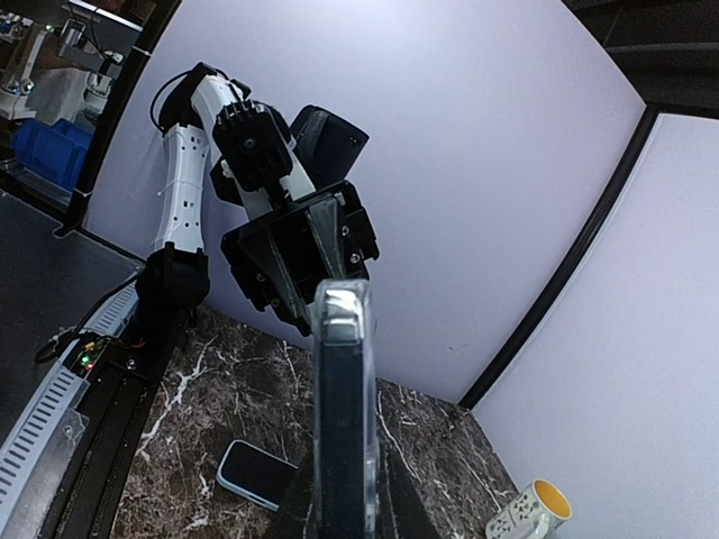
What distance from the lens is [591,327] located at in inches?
28.84

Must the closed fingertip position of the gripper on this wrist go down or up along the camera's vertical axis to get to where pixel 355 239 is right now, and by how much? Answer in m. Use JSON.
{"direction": "up", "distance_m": 0.073}

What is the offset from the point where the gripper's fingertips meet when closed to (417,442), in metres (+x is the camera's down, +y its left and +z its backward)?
(0.265, -0.125, -0.559)

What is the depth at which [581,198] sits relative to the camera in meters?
0.807

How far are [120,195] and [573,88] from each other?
0.977 metres

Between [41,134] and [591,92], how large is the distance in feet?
4.154

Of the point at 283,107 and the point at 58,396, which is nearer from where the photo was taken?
the point at 58,396

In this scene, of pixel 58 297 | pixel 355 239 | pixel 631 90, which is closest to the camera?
pixel 355 239

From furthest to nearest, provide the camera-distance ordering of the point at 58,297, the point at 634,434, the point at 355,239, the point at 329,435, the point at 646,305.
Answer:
1. the point at 646,305
2. the point at 634,434
3. the point at 58,297
4. the point at 355,239
5. the point at 329,435

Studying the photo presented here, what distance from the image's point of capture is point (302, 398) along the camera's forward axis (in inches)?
23.72

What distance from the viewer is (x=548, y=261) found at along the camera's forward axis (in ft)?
2.810

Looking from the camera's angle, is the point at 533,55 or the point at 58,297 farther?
the point at 533,55

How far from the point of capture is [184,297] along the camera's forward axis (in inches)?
18.32

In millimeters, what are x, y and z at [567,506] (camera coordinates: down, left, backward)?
(368, -341, -454)

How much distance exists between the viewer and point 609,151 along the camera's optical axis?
77.1 centimetres

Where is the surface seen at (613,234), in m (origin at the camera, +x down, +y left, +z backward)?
(-0.087, -0.634, -0.769)

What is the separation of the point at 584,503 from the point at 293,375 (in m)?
0.610

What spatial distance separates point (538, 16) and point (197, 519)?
1014mm

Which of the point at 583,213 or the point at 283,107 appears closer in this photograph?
the point at 283,107

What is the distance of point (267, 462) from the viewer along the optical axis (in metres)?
0.425

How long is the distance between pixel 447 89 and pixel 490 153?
160mm

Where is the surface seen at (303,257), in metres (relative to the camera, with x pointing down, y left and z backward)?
(-0.009, 0.030, -0.258)

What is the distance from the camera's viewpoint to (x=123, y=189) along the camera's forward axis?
0.629 metres

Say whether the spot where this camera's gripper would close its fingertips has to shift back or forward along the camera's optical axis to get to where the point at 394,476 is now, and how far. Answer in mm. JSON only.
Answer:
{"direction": "back", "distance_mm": 19}

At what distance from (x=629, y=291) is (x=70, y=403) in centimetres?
97.8

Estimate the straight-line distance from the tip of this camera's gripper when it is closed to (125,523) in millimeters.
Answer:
319

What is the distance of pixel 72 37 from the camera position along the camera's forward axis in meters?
0.553
